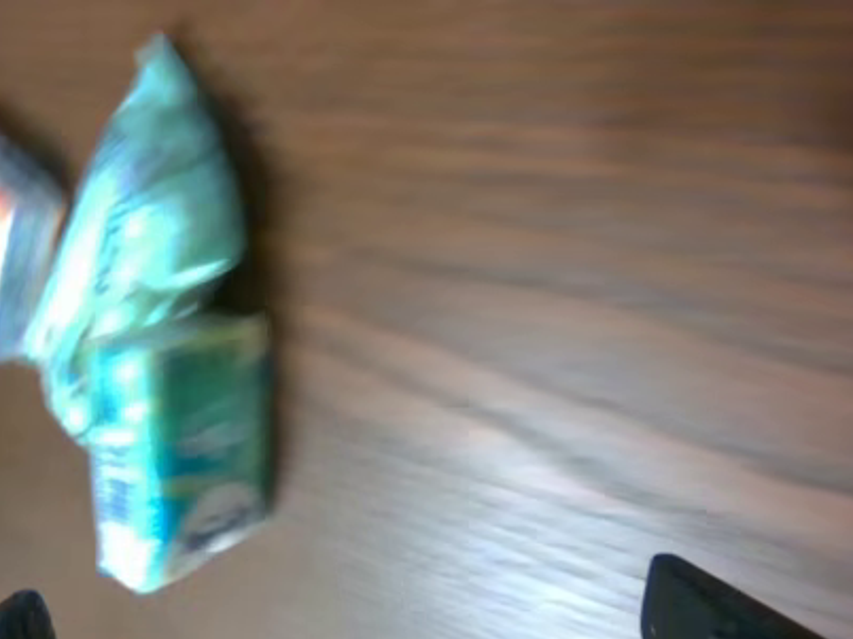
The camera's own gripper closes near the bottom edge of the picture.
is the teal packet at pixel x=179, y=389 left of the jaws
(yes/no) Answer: yes
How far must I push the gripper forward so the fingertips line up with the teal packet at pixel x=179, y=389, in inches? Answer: 4.0
